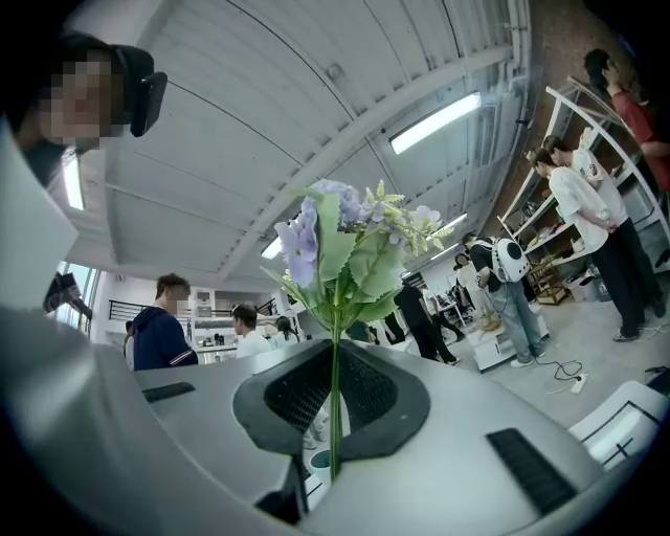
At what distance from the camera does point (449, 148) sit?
182.3 cm

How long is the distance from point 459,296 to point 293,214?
4.939m

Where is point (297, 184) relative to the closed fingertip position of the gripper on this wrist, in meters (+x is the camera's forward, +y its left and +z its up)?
(1.557, 0.441, 0.918)

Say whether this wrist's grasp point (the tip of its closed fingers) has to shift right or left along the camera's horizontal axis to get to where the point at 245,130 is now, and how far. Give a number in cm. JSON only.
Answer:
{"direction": "left", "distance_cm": 81.8}

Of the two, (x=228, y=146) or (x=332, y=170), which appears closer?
(x=228, y=146)

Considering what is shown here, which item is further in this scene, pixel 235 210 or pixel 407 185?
pixel 407 185

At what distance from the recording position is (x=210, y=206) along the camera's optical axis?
1.596 metres

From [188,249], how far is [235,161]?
1.752 metres

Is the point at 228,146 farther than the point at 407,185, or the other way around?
the point at 407,185

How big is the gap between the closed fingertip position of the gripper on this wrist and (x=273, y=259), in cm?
324.5

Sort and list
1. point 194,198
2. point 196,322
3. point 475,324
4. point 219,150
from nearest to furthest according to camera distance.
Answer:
point 219,150
point 194,198
point 196,322
point 475,324

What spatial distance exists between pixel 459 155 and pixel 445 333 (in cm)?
410.3

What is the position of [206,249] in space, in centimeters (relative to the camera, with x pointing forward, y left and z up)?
(218.2, 214.8, 19.6)

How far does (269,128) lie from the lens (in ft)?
3.711

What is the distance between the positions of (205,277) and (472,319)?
22.325 feet

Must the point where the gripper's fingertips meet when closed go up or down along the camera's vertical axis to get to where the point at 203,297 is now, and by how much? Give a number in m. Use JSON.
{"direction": "down", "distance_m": 0.543}

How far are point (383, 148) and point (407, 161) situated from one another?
514 mm

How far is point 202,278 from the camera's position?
8.739 feet

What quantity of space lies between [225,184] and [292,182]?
764 millimetres

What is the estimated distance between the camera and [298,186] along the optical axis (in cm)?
167.4

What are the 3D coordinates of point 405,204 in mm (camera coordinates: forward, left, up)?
(2868, -1323, 1109)

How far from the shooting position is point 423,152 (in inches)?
72.26

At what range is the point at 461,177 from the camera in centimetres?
233.1

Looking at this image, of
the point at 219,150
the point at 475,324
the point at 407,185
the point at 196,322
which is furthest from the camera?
the point at 475,324

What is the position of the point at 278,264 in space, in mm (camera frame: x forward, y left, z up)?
(3332, 1271, -59)

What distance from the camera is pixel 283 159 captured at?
57.74 inches

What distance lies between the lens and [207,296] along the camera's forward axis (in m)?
2.186
